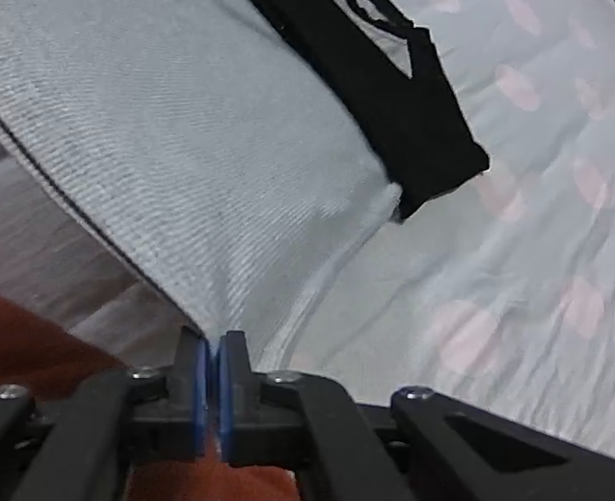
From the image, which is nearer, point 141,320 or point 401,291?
point 141,320

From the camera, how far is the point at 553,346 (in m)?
0.55

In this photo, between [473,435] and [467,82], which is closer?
[473,435]

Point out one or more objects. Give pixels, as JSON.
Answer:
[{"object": "garment", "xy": [128, 75]}]

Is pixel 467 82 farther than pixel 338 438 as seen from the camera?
Yes

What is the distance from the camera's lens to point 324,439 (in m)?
0.08

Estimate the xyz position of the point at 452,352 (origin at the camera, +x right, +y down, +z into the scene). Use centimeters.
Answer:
(11.6, 8.1, 47.6)

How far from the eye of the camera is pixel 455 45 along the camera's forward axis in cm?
66.4

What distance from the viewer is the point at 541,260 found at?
58.5 cm

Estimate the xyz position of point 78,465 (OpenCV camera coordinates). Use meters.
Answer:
(-0.027, 0.026, 0.067)

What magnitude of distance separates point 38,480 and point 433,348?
0.43 metres

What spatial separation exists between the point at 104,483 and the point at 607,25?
120.9 centimetres

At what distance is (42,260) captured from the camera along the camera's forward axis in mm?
339

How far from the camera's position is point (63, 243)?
34.9cm

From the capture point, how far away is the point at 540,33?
0.81 meters

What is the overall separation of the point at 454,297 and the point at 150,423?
434 mm

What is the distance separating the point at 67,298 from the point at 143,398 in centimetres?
26.5

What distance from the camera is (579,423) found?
528 millimetres
